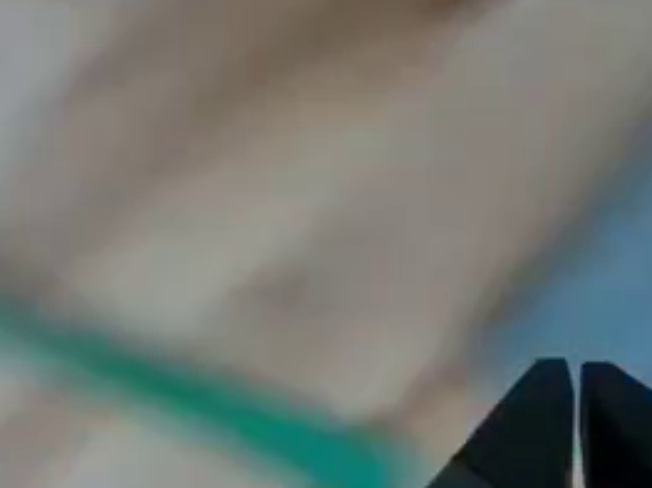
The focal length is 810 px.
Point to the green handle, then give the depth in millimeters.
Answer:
(137, 385), 177 millimeters

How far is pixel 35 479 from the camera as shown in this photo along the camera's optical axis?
188mm

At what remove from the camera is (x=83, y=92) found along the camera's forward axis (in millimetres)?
146

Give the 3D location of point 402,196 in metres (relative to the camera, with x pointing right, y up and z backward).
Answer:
(0.015, 0.009, -0.158)

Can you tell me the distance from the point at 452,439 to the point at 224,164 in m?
0.087

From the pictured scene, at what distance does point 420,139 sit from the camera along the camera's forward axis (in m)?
0.153

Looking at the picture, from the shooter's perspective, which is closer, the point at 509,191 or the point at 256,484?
the point at 509,191

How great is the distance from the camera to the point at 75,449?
0.605 ft

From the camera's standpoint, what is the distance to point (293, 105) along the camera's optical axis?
0.487 feet

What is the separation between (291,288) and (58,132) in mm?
50

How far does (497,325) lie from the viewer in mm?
175

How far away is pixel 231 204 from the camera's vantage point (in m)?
0.157

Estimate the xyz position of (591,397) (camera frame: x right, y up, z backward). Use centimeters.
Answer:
(3.0, -1.8, -8.7)

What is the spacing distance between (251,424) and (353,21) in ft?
0.301

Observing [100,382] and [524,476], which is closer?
[524,476]

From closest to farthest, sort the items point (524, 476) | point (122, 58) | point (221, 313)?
1. point (524, 476)
2. point (122, 58)
3. point (221, 313)

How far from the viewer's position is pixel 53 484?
189mm

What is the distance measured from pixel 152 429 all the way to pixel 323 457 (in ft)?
0.124
